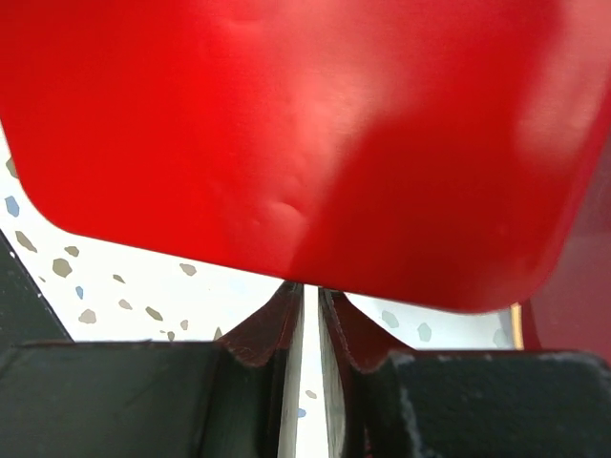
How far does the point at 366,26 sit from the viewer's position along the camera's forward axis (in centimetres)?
9.4

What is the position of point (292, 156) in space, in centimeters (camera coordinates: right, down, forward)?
(-0.6, -2.3, 11.0)

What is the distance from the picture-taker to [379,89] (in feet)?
0.322

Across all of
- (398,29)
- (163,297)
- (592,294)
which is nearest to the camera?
(398,29)

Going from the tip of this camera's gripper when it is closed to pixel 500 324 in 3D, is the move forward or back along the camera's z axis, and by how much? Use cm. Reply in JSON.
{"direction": "forward", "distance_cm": 3.0}

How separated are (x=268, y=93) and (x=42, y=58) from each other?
0.079m

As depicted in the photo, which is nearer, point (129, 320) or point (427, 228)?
point (427, 228)

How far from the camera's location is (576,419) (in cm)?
3.0

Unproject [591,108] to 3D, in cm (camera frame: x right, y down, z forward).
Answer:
(6.7, -3.1, 8.9)

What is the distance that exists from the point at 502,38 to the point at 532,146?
2.7 cm

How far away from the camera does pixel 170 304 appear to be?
0.240 m

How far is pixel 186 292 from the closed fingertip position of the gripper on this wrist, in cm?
11.3

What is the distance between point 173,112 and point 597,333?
0.194 m

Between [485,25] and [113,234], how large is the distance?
5.25 inches

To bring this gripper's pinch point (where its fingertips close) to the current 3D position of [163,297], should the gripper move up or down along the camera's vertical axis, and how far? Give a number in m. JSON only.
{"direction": "down", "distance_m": 0.022}

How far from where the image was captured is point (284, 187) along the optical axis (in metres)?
0.113

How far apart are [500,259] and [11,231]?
30.0 centimetres

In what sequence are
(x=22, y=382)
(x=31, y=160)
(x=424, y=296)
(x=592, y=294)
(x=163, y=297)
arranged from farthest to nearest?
1. (x=163, y=297)
2. (x=592, y=294)
3. (x=31, y=160)
4. (x=424, y=296)
5. (x=22, y=382)

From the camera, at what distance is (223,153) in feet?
0.376

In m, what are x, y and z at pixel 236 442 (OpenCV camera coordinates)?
(-0.010, 0.027, 0.049)

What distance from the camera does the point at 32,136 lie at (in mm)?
131

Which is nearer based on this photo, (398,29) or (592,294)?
(398,29)

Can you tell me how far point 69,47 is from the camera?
0.116 metres

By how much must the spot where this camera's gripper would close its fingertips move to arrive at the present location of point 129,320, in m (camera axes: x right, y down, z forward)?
(-0.125, 0.041, 0.108)

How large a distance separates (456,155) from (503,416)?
0.266ft

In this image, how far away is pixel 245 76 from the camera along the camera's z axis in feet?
0.346
